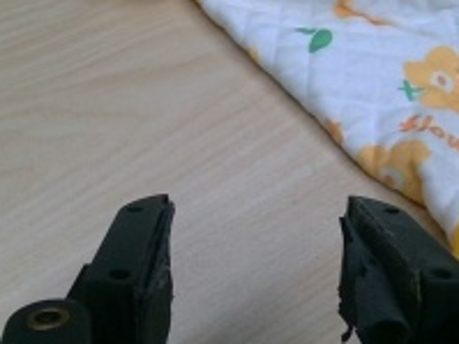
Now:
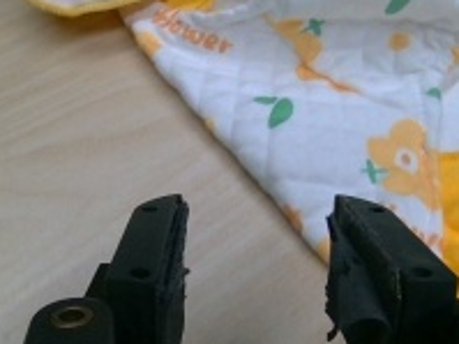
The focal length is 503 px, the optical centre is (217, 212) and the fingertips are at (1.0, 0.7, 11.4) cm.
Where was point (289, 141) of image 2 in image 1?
[329, 64]
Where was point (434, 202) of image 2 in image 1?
out of view
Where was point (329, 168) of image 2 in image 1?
[367, 87]
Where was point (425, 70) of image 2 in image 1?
out of view
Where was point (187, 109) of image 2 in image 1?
[233, 44]
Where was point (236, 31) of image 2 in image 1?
out of view
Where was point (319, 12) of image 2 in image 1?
out of view
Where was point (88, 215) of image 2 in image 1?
[142, 132]
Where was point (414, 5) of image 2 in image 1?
out of view
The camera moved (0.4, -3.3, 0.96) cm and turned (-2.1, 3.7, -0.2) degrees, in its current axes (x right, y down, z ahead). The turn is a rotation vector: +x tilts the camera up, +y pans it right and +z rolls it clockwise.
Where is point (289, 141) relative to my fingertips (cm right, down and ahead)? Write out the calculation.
Match in image 1: (329, 64)
Lens distortion: small
Corrected for the turn = (329, 64) rotated by (2.1, -3.7, 0.2) degrees = (297, 46)
Shift in y = 46 - 141 = -95 px
Pixels from centre = 46 - 212 = -166 px
Depth = (focal length * move down - pixels from centre * move ahead) / shift = (503 * (-3.3) - (-166) * 0.96) / (-95) = (-1659.9 - (-159.36)) / (-95) = -1500.54 / (-95) = 15.8 cm
Right of the camera = (x - centre x) * depth / focal length = (289 - 217) * 15.8 / 503 = 2.3 cm
Down from the camera = (y - centre y) * depth / focal length = (141 - 212) * 15.8 / 503 = -2.2 cm
Offset = (right, down, depth) - fingertips = (2.3, -2.2, 15.8) - (1.0, 0.7, 11.4) = (1.3, -2.9, 4.4) cm
Between the fingers? no
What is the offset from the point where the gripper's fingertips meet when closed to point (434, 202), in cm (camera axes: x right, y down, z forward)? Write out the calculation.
Match in image 1: out of view, so can't triangulate
Depth ≈ 15.0 cm
Right of the camera = (x - centre x) * depth / focal length = (434 - 217) * 15.0 / 503 = 6.5 cm
Down from the camera = (y - centre y) * depth / focal length = (202 - 212) * 15.0 / 503 = -0.3 cm
Offset = (right, down, depth) - fingertips = (6.5, -0.3, 15.0) - (1.0, 0.7, 11.4) = (5.5, -1.0, 3.6) cm
Between the fingers? no
